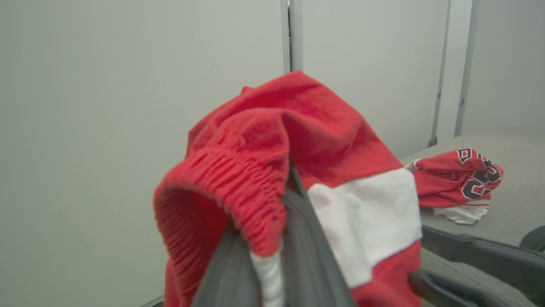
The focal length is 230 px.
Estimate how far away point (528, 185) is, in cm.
51.2
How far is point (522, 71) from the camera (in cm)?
100.7
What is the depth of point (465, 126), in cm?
130.1
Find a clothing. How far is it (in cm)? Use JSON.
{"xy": [458, 176], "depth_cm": 44.1}
